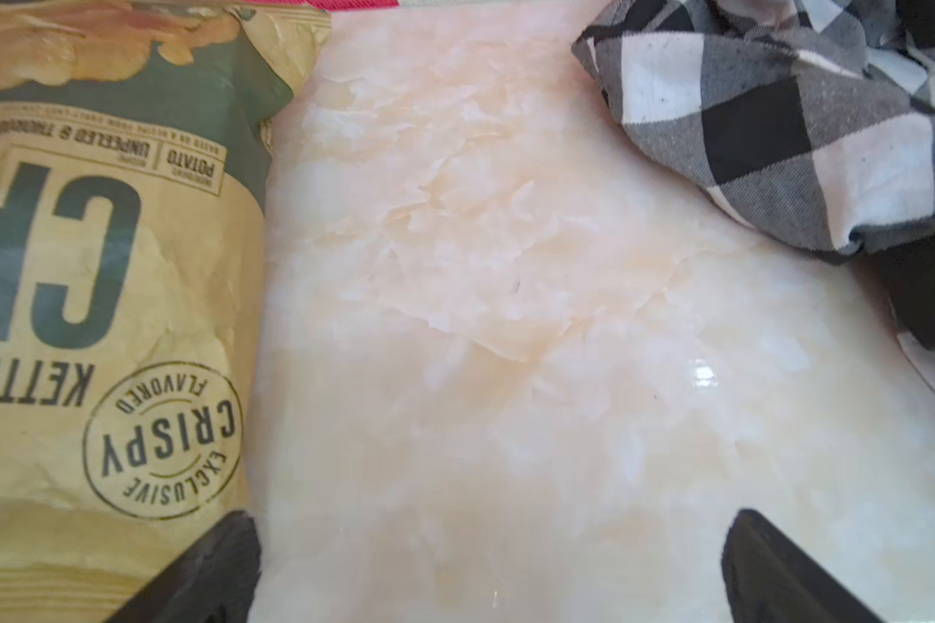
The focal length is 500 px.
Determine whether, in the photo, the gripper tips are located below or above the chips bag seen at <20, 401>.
below
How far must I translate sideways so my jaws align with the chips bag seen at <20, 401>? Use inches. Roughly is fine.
6 in left
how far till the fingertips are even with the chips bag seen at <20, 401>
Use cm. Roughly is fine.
5 cm
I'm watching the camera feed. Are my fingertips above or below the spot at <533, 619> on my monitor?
above
